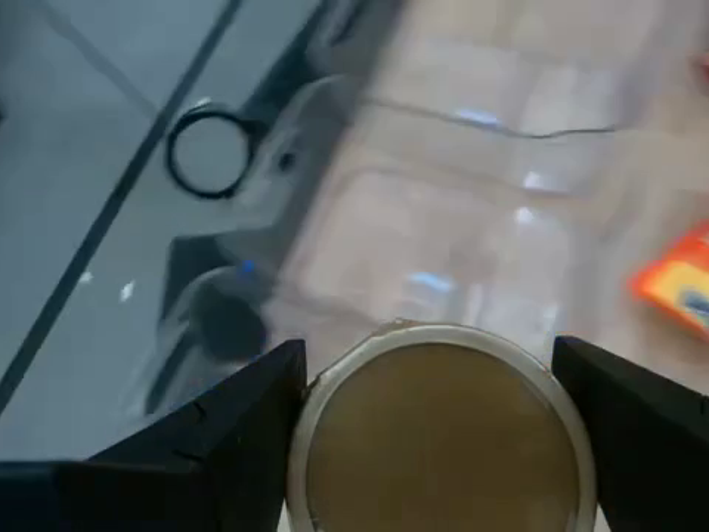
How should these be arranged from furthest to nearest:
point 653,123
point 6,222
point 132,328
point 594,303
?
point 6,222, point 132,328, point 653,123, point 594,303

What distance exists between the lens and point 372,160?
46.6 cm

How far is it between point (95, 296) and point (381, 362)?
167.2 centimetres

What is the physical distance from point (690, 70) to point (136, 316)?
1473 mm

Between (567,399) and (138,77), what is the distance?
2128 millimetres

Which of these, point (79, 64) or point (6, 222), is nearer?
point (6, 222)

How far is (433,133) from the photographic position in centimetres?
45.9

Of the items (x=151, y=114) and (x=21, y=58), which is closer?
(x=151, y=114)

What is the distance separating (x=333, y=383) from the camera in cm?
9.5

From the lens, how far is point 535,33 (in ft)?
1.557

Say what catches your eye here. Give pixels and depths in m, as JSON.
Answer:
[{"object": "jar", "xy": [437, 429], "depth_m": 0.090}]

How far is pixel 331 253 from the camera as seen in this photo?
0.441 m

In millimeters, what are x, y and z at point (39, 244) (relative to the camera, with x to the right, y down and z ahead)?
(-1076, -73, 1690)

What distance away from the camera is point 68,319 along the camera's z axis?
154.4 cm

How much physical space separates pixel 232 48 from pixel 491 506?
6.437 ft

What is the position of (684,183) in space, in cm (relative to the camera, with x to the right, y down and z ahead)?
(27.6, -6.9, 38.2)

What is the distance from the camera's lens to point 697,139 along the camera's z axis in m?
0.393

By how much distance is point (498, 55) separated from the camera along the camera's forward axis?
1.558 ft
